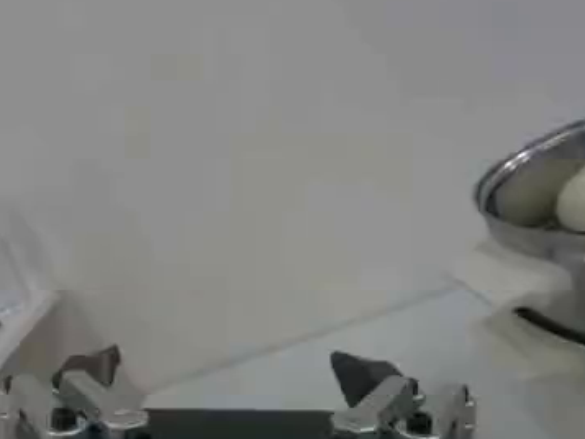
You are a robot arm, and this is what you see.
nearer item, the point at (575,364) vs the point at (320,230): point at (575,364)
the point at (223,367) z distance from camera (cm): 79.7
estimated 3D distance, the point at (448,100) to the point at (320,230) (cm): 23.0
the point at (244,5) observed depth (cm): 67.6
